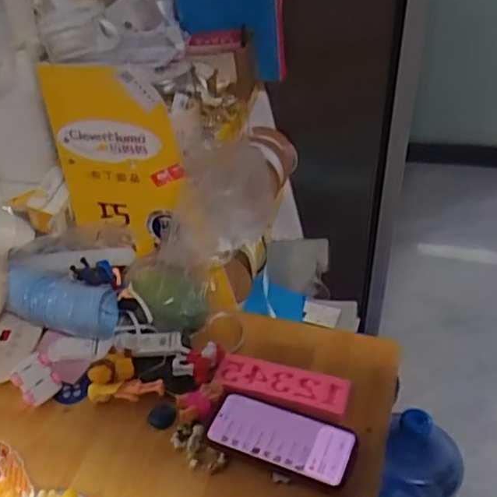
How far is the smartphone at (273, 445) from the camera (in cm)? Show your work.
Opposite edges: (216, 414), (350, 462)
Real span across the view ≈ 16.5 cm
Span in the image = √((350 - 216)² + (462 - 414)²) = 142 px
Focal length ≈ 610 px
Depth = focal length · real span / span in the image = 610 · 16.5 / 142 = 70.9 cm
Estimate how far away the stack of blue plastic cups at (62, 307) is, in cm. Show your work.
Opposite edges: (7, 290), (119, 318)
Real span across the view ≈ 16.1 cm
Span in the image = √((119 - 7)² + (318 - 290)²) = 115 px
Depth = focal length · real span / span in the image = 610 · 16.1 / 115 = 85.4 cm
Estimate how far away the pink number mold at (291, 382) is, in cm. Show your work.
Opposite edges: (215, 371), (347, 402)
Real span across the view ≈ 17.1 cm
Span in the image = √((347 - 215)² + (402 - 371)²) = 136 px
Depth = focal length · real span / span in the image = 610 · 17.1 / 136 = 76.7 cm
